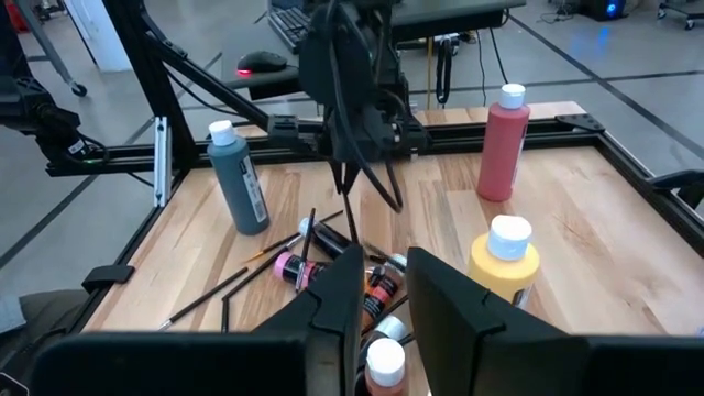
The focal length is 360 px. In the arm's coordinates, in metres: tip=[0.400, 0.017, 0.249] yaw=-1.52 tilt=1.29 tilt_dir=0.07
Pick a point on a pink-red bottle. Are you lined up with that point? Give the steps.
Pink-red bottle: at (509, 113)
Spot straight below the gripper: below the picture
Gap right in the picture: about 0.178 m
Gap up in the picture: about 0.343 m
Picture right, in the arm's axes = (cos(yaw), sin(yaw)) = (cos(-1.52), sin(-1.52)) = (0.051, -0.999)
Picture up, in the arm's axes = (-sin(yaw), cos(yaw)) = (0.999, 0.051)
Move = gap right * picture right + gap up * picture up = 0.178 * (0.051, -0.999) + 0.343 * (0.999, 0.051) = (0.352, -0.160) m
Goal = tip + move = (0.400, 0.017) + (0.352, -0.160) = (0.752, -0.143) m
Distance to move = sqrt(0.352^2 + (-0.160)^2) = 0.387 m
Lined up (within 0.02 m)? 0.387 >= 0.02, so no
